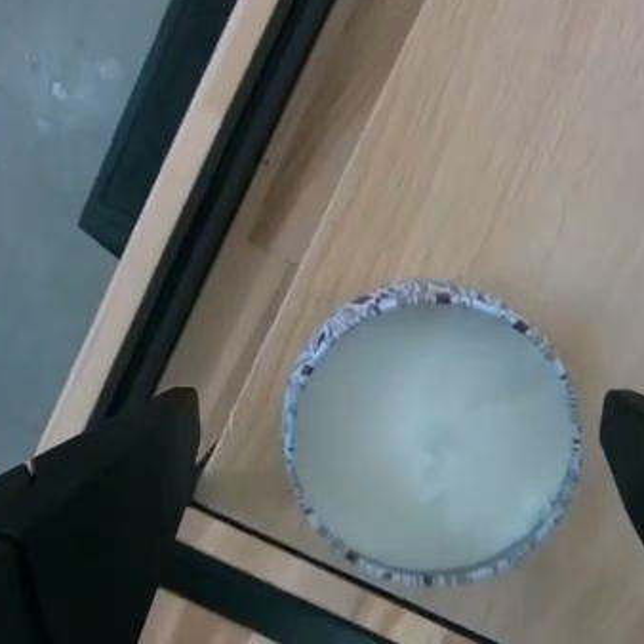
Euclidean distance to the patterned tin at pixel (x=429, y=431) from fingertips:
2.6 centimeters.
